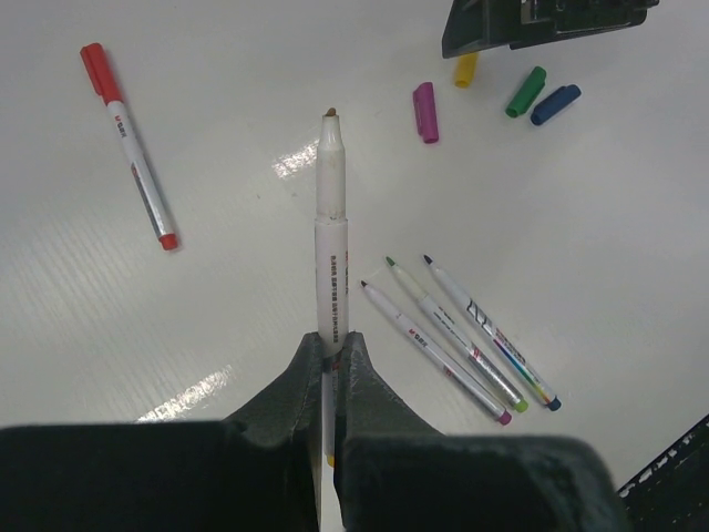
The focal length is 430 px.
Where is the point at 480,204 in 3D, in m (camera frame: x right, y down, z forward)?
(0.085, -0.046, 0.305)

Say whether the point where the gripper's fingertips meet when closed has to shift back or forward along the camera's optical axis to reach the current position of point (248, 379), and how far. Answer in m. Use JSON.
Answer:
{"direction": "forward", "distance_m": 0.118}

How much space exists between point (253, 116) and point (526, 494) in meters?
0.297

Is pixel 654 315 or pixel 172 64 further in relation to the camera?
pixel 654 315

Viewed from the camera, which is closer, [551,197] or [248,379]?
[248,379]

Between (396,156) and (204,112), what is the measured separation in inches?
5.21

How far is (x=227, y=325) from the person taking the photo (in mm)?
269

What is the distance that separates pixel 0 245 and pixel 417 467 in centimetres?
31.6

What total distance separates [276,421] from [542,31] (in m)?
0.232

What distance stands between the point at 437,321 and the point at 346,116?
0.504 ft

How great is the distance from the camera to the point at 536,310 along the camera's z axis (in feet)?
0.985

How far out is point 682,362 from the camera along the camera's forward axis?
0.312 meters

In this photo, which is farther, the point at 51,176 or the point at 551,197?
the point at 551,197

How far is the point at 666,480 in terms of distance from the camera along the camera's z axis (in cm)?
29.7

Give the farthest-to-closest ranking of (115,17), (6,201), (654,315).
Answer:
(654,315) → (115,17) → (6,201)

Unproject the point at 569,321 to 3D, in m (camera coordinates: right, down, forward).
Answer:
(0.148, 0.037, 0.303)

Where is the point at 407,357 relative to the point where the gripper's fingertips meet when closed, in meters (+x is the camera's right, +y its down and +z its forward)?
(0.039, 0.033, 0.134)

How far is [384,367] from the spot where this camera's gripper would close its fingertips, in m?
0.139

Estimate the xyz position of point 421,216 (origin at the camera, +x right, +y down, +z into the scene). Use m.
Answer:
(0.042, -0.037, 0.297)

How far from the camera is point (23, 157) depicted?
26.5 cm

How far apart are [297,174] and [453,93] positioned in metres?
0.130

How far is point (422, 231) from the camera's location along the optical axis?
296mm

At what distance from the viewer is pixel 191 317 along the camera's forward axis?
0.267 meters

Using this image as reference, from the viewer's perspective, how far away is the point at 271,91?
29.4cm

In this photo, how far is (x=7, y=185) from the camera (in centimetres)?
26.2

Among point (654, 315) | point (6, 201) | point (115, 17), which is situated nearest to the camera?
point (6, 201)

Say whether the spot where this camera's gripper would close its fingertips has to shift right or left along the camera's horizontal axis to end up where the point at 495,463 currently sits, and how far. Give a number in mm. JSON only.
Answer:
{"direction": "right", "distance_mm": 19}
